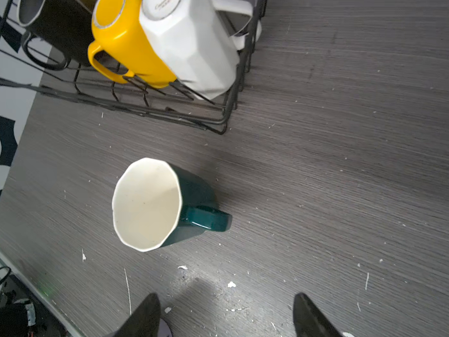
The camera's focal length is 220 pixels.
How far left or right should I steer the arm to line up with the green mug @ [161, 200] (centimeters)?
8.8 cm left to line up with the green mug @ [161, 200].
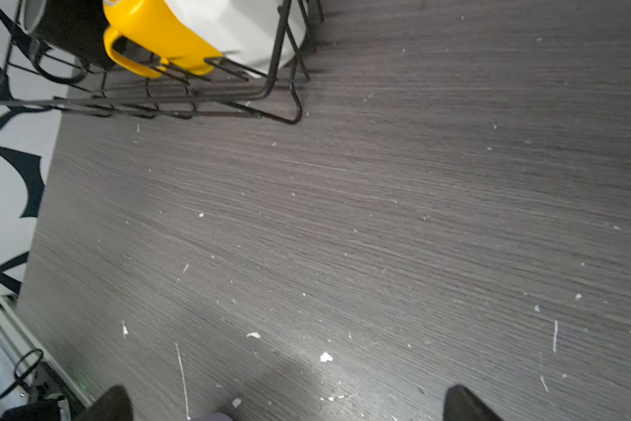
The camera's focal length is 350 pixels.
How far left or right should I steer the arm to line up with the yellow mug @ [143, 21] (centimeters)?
12.5 cm left to line up with the yellow mug @ [143, 21].
